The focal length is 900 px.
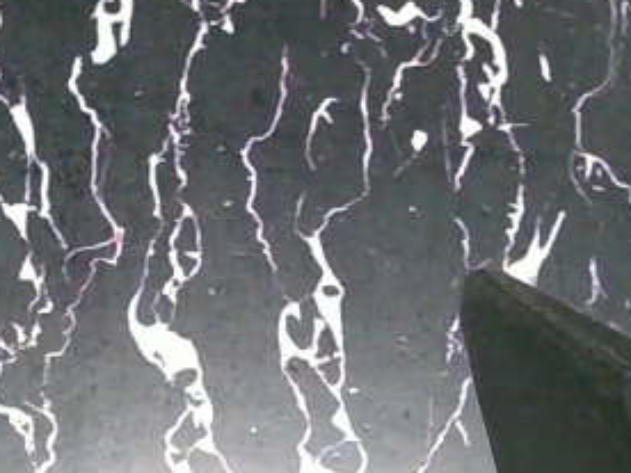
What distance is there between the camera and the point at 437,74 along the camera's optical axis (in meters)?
0.346

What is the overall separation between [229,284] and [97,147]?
6.9 cm

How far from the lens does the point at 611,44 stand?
0.367m

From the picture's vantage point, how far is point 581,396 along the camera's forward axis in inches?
4.36

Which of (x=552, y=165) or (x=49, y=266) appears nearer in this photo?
(x=49, y=266)

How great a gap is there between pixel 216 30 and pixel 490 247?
0.133m

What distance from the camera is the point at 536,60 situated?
0.358m

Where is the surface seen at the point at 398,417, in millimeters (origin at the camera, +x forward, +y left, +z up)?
(346, -30, -67)

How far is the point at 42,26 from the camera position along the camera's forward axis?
0.992 feet

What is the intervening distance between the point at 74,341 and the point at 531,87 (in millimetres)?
198

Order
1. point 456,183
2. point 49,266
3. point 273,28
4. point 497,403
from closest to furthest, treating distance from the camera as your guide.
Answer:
point 497,403 < point 49,266 < point 273,28 < point 456,183

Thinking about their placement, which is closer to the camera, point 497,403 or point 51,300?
point 497,403

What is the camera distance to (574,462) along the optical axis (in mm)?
113

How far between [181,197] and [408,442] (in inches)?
4.91

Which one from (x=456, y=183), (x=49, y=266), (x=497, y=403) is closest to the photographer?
(x=497, y=403)

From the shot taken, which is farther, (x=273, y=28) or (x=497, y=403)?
(x=273, y=28)

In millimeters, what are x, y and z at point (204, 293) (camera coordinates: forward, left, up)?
(323, 40, -20)

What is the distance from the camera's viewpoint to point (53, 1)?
303 mm

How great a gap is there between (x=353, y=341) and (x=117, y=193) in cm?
10.3

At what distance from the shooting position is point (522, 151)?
1.172 ft

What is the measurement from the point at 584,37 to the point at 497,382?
0.842ft

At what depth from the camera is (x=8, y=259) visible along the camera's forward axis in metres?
0.302

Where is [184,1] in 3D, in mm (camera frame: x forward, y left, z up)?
(317, 47, 85)
